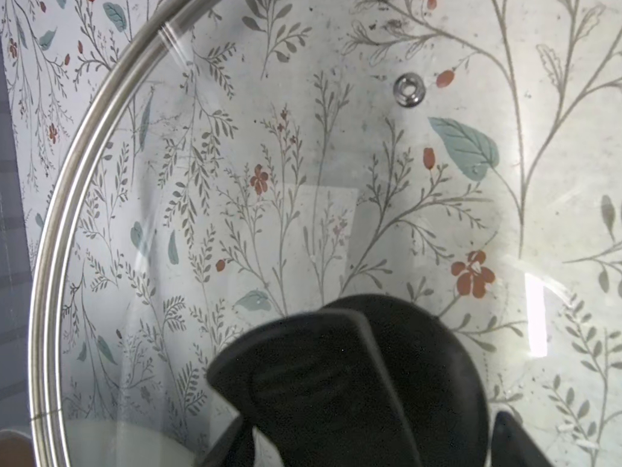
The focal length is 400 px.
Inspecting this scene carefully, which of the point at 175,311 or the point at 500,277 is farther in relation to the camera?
the point at 175,311

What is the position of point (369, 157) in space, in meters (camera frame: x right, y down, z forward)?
(0.028, -0.033, 0.185)

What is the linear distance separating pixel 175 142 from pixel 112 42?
0.301 ft

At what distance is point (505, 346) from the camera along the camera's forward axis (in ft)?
0.52

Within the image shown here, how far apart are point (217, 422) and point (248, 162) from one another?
0.17 m

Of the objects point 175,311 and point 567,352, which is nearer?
point 567,352

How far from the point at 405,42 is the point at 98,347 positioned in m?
0.36

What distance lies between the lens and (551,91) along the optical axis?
0.430ft

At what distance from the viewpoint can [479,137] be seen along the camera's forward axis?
0.15 meters

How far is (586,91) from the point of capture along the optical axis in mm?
124

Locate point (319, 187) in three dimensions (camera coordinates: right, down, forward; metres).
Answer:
(0.006, -0.022, 0.207)

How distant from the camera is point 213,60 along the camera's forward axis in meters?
0.24

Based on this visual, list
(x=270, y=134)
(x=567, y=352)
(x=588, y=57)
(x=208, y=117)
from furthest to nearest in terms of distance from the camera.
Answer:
(x=208, y=117), (x=270, y=134), (x=567, y=352), (x=588, y=57)

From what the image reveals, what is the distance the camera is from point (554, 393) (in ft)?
0.49

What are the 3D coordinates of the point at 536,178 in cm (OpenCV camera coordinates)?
(8.5, -1.9, 14.0)

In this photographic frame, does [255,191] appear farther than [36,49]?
No

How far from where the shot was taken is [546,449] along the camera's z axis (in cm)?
15.6

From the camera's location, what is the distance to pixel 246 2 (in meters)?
0.22

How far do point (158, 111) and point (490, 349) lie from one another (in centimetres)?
24.2

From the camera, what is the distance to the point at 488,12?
0.14 metres

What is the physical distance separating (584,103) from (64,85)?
375 millimetres

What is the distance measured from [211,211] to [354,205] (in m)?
0.11

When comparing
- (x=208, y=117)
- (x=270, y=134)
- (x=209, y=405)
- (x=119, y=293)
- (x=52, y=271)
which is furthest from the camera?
(x=119, y=293)
